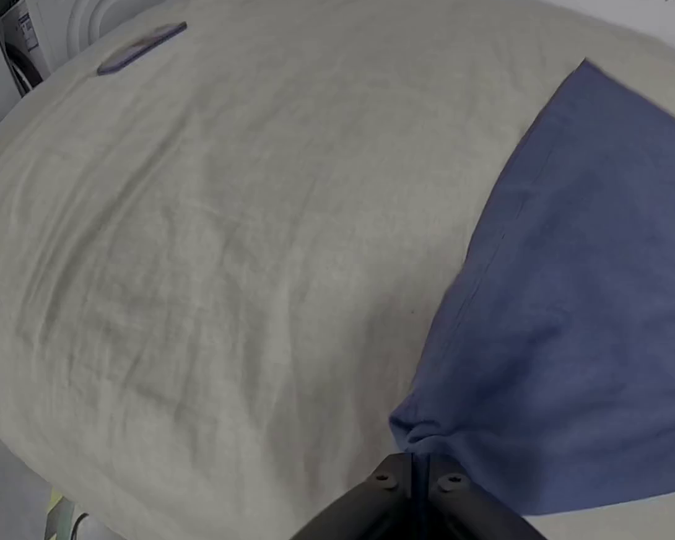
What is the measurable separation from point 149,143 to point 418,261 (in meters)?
0.25

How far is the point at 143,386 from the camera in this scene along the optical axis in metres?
0.15

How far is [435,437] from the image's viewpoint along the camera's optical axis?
123mm

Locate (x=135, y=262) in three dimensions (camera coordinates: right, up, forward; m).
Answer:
(-0.125, 0.007, 0.197)

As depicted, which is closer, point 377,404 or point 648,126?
point 377,404

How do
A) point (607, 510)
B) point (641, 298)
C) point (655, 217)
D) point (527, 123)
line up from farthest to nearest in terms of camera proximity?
1. point (527, 123)
2. point (655, 217)
3. point (641, 298)
4. point (607, 510)

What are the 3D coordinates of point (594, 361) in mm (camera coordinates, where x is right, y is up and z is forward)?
(126, -44, 137)

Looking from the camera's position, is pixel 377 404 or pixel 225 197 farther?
pixel 225 197

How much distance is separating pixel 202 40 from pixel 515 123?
44.4 cm

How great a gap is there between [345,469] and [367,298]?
0.256 feet

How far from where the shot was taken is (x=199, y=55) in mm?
382

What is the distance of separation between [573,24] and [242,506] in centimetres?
86.4

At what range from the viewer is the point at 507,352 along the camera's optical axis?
141 mm

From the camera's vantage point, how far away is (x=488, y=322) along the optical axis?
0.15 meters

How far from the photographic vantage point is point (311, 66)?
0.32 metres

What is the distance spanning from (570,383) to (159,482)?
7.75 inches

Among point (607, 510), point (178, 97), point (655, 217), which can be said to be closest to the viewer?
point (607, 510)

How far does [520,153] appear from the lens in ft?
0.72

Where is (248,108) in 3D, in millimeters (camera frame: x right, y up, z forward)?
(-80, 136, 279)

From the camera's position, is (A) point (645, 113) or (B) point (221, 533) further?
(A) point (645, 113)

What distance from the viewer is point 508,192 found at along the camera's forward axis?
0.648 ft

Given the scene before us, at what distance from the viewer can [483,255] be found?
0.17 m

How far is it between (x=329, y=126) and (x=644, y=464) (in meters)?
0.29
